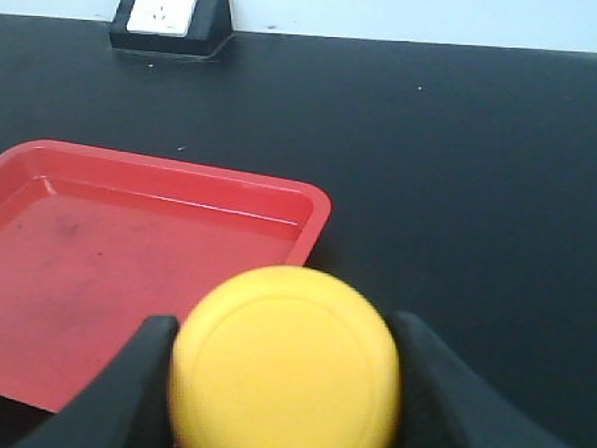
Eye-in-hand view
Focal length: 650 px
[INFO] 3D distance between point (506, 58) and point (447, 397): 784 mm
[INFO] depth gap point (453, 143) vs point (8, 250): 108 mm
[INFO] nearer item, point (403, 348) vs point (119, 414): point (119, 414)
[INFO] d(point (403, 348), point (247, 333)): 25 mm
